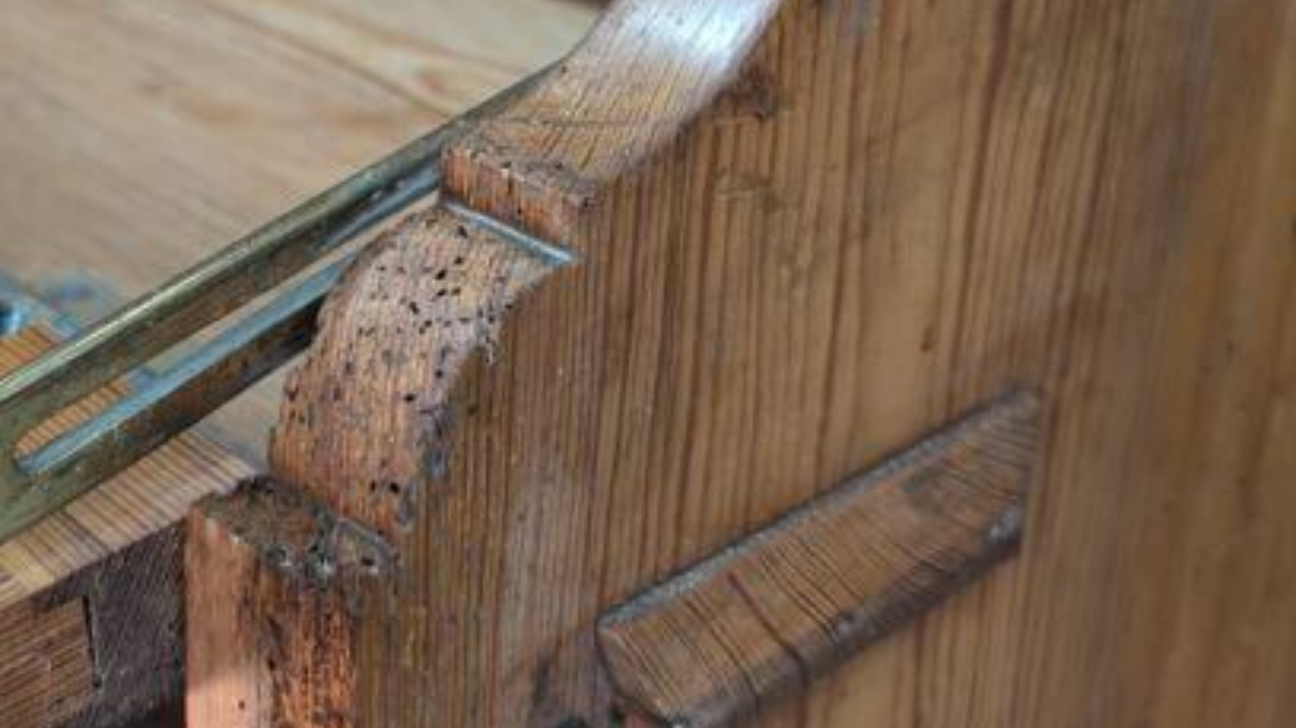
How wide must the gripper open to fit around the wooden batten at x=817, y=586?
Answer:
1.4 in, roughly.
